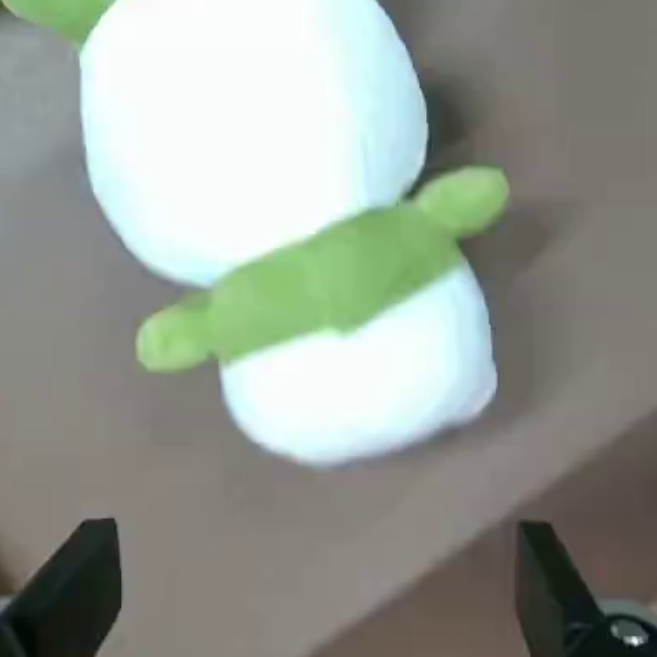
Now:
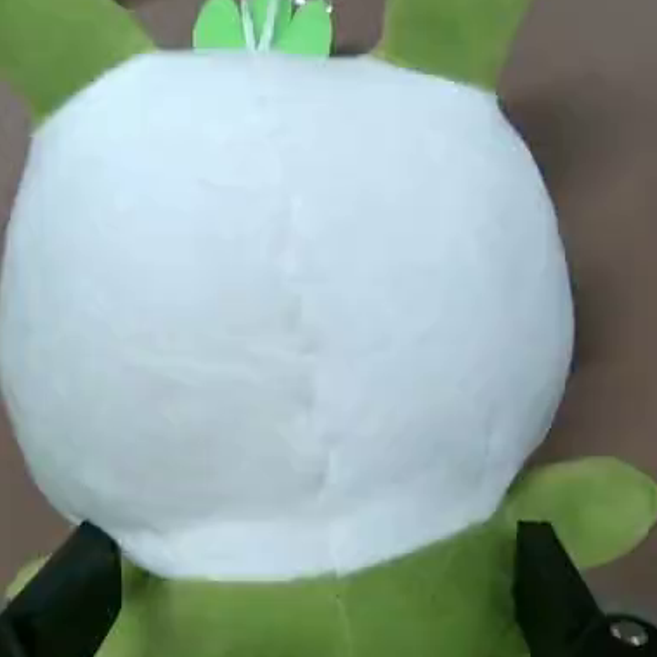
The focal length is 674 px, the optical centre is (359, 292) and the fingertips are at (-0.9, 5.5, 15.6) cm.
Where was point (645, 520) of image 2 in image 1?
[500, 197]
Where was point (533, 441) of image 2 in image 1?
[412, 161]
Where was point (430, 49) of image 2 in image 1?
out of view
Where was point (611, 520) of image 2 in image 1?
[470, 195]
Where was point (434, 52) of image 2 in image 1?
out of view
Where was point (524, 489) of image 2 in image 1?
[418, 195]
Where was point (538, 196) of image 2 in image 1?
[373, 12]
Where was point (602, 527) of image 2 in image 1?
[465, 200]
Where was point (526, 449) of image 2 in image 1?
[409, 168]
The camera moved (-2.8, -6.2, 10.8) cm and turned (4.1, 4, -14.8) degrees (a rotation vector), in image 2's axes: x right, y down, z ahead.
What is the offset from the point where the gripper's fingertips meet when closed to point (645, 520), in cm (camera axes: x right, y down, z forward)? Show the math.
In image 1: (500, 197)
Lens distortion: small
Without the rotation = (500, 197) rotated by (-4.1, -4, 14.8) degrees = (464, 279)
Disparity in y = 279 − 520 = -241 px
Pixels from centre = 279 − 292 = -13 px
Depth = (focal length × move down − pixels from centre × move ahead) / disparity = (674 × (-6.2) − (-13) × 10.8) / (-241) = (-4178.8 − (-140.4)) / (-241) = -4038.4 / (-241) = 16.8 cm
Right of the camera = (x − centre x) × depth / focal length = (645 − 359) × 16.8 / 674 = 7.1 cm
Down from the camera = (y − centre y) × depth / focal length = (520 − 292) × 16.8 / 674 = 5.7 cm
Offset = (right, down, depth) − fingertips = (7.1, 5.7, 16.8) − (-0.9, 5.5, 15.6) = (8.0, 0.2, 1.2) cm
Between the fingers? no
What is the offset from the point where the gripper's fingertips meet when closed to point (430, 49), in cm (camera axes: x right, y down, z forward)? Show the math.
In image 1: out of view, so can't triangulate
Depth by eye ≈ 14.1 cm
Right of the camera = (x − centre x) × depth / focal length = (430 − 359) × 14.1 / 674 = 1.5 cm
Down from the camera = (y − centre y) × depth / focal length = (49 − 292) × 14.1 / 674 = -5.1 cm
Offset = (right, down, depth) − fingertips = (1.5, -5.1, 14.1) − (-0.9, 5.5, 15.6) = (2.4, -10.6, -1.5) cm
Between the fingers? no
